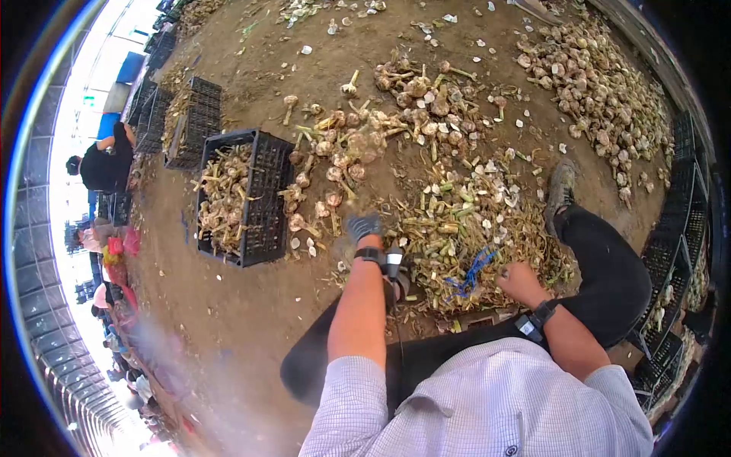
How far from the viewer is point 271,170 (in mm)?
694

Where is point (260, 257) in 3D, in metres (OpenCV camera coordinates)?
(-0.360, 0.067, 0.721)

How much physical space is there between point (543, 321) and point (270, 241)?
80.9 cm

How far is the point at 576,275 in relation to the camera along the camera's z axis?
0.53 m

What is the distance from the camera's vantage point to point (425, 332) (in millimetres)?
723

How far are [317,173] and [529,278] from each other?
26.85 inches

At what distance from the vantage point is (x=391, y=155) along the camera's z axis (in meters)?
0.68

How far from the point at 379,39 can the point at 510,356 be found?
102.3 centimetres

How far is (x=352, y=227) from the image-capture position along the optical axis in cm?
55.7

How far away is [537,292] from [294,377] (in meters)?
0.50

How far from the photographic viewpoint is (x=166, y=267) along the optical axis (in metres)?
1.10

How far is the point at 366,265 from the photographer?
45.7cm

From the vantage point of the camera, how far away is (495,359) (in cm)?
28.9

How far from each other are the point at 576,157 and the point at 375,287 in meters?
0.76

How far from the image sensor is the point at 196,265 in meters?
1.00

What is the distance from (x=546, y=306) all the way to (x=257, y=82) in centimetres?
124.5

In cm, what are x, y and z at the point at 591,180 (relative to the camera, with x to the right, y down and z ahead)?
(74.5, -19.1, 48.9)

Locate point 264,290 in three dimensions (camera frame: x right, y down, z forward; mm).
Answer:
(-438, 224, 896)
